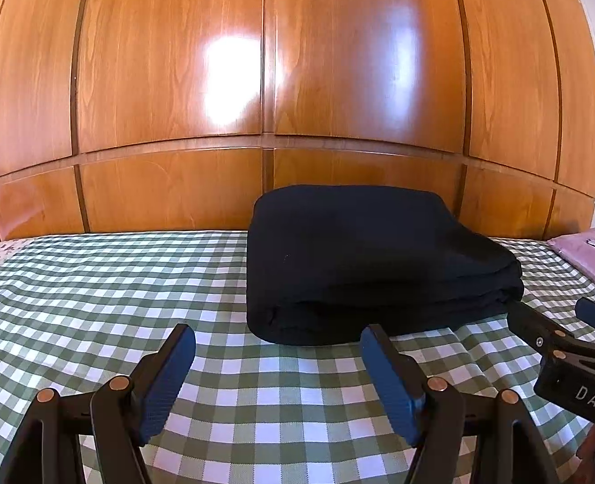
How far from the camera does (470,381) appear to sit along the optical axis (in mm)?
166

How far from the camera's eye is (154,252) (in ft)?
1.125

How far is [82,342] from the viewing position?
6.94 inches

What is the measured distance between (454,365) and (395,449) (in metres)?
0.097

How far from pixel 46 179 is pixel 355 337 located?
624 mm

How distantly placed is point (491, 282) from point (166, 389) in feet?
0.908

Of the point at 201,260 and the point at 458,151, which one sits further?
the point at 458,151

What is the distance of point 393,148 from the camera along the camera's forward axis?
43.7 cm

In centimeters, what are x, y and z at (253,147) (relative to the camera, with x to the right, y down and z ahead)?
(-6.8, -15.1, 42.1)

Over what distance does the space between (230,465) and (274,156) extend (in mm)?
408

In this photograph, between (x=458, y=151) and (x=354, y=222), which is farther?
(x=458, y=151)

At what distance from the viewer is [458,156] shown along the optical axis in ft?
1.471

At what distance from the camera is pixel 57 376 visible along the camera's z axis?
0.136 m

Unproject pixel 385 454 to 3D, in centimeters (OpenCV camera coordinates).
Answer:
(5.3, 12.0, 11.9)

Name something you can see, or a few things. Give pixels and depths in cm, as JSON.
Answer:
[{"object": "green-and-white checked bed cover", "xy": [103, 297], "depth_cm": 24.0}, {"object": "glossy wooden wardrobe", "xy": [265, 72], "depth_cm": 37.3}]

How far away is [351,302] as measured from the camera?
7.97 inches

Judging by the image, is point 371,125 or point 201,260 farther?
point 371,125

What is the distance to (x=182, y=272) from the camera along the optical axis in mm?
299
